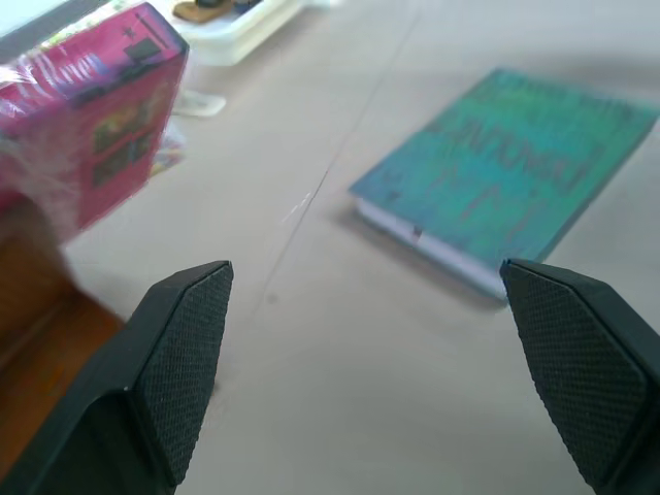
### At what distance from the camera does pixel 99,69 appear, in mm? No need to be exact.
165 millimetres

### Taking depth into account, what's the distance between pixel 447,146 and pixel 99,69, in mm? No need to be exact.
288 millimetres

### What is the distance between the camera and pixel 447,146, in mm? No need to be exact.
370 millimetres

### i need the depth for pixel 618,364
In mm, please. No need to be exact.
63 millimetres

